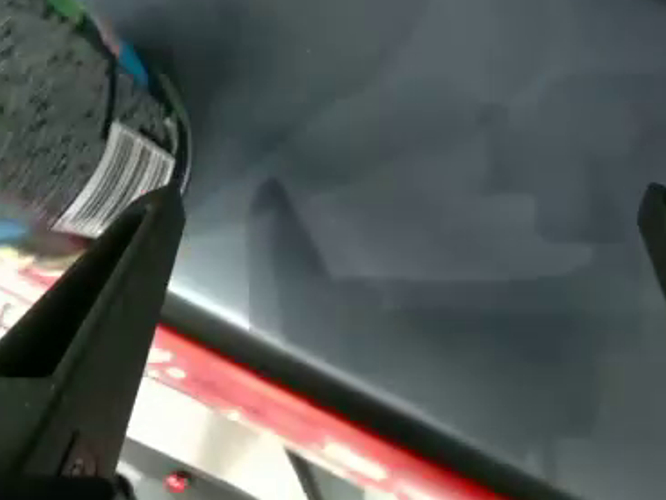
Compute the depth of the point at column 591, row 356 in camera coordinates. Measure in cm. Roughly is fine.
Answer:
15
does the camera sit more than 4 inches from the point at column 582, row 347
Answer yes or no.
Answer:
yes
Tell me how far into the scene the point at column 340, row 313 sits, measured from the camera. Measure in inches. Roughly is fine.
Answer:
6
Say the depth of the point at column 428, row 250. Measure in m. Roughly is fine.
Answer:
0.16
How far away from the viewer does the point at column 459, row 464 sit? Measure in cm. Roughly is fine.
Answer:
15
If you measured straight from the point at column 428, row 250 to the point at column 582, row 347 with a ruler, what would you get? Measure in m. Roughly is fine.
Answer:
0.05
